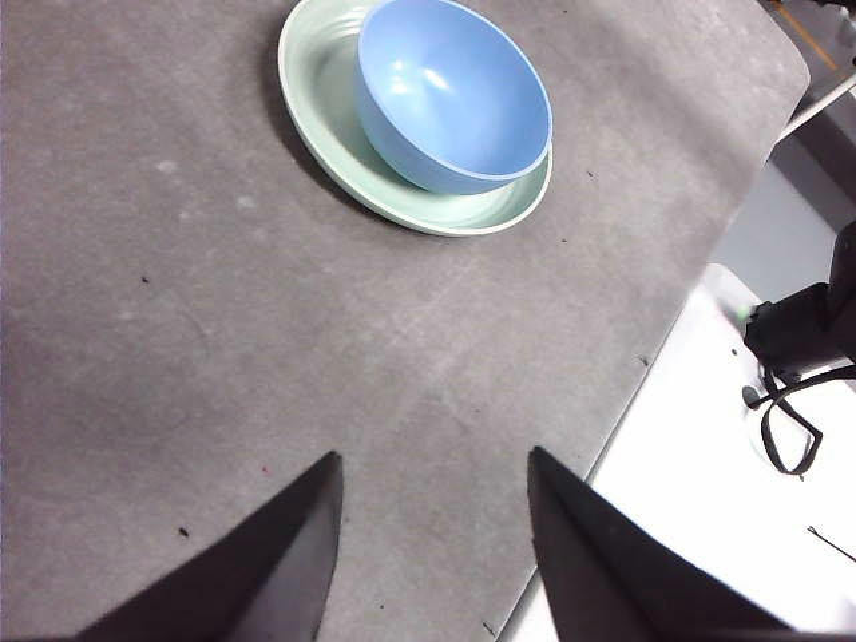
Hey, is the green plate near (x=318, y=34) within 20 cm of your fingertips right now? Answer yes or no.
no
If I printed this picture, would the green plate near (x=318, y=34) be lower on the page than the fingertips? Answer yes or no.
No.
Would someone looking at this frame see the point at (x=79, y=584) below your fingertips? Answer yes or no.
Yes.
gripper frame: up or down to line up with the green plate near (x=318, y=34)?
For pointing at the green plate near (x=318, y=34), the required vertical shift in the gripper's own frame is up.
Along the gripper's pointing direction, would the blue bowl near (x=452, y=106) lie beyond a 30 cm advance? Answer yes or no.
yes
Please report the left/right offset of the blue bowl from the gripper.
Relative to the jaws, the side-to-side position of the blue bowl is 1.0 cm right.
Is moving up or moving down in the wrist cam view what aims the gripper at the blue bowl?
In the gripper's camera frame, the direction toward the blue bowl is up.
